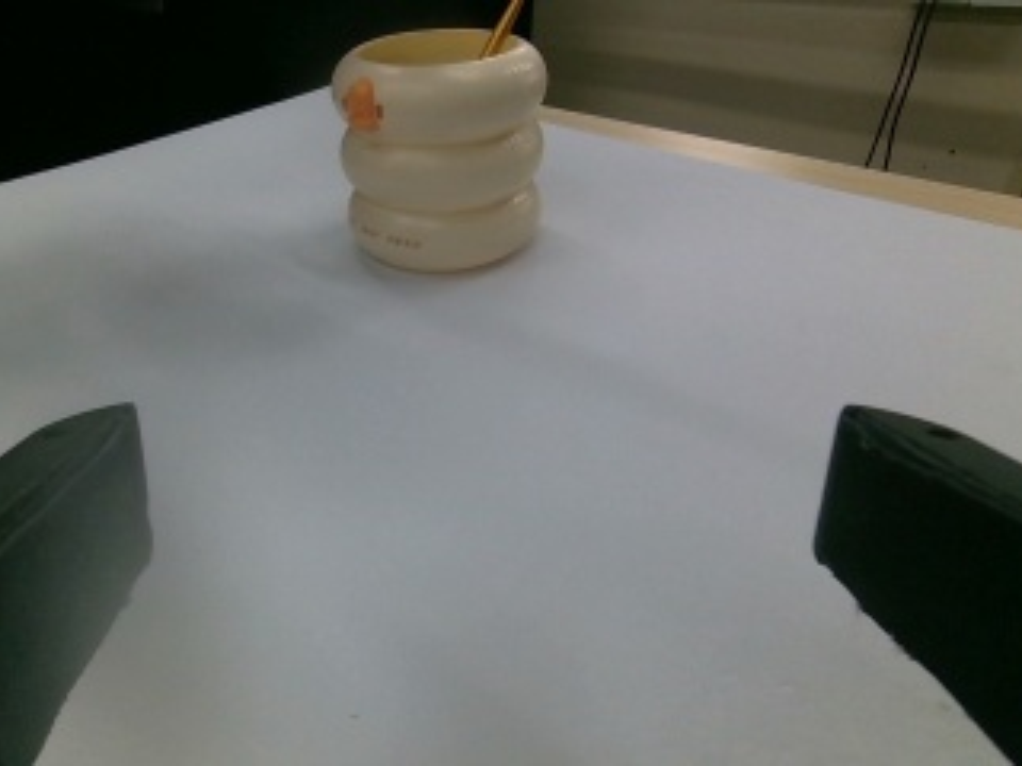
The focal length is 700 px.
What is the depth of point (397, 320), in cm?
32.1
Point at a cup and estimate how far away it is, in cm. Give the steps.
Position in the image: (445, 145)
Edge pixels: (343, 150), (541, 150)
Size in pixels = 541 - 343 = 198 px
Physical size ≈ 9.5 cm
Depth = focal length * physical size / size in pixels = 700 * 9.5 / 198 = 33.6 cm
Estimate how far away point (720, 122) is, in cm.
147.1
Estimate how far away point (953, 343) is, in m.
0.276
